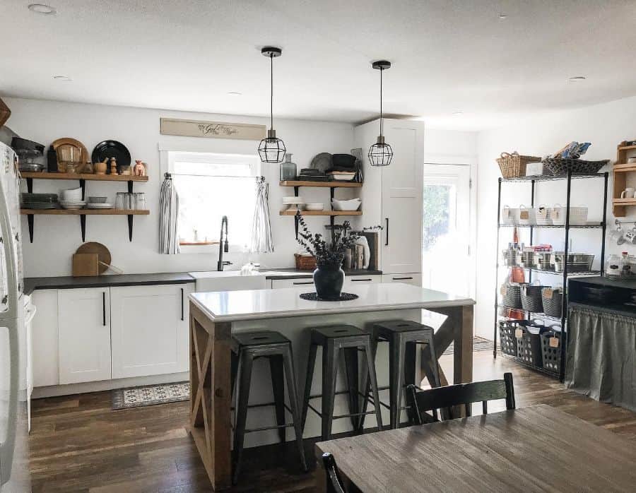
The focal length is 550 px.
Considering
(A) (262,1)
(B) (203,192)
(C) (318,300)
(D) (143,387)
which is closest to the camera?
(A) (262,1)

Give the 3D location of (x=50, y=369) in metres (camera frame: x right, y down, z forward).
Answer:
(-2.07, 0.96, 4.28)

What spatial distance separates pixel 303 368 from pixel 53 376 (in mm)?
2187

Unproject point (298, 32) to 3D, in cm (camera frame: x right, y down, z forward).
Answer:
(-11, -118, 303)

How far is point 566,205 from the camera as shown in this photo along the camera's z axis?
5.00m

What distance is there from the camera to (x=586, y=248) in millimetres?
5035

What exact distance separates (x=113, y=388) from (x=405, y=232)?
3.02 m

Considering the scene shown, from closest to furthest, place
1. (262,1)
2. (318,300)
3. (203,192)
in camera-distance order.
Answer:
(262,1)
(318,300)
(203,192)

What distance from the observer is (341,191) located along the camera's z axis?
19.3ft

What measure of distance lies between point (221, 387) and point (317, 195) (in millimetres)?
3228

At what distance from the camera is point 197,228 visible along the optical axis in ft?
17.7

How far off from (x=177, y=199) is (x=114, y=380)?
5.55ft

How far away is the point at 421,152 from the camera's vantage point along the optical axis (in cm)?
550

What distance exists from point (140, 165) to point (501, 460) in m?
4.20

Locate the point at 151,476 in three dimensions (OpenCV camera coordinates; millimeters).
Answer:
(-903, 1248, 2996)

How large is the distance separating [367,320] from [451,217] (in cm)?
333

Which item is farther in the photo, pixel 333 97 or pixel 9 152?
pixel 333 97

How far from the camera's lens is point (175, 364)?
4.65 meters

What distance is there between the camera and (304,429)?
11.2 ft

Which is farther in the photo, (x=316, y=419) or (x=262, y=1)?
(x=316, y=419)

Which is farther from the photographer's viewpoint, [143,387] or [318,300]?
[143,387]

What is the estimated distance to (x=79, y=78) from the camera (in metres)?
4.02

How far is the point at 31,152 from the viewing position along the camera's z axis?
455cm
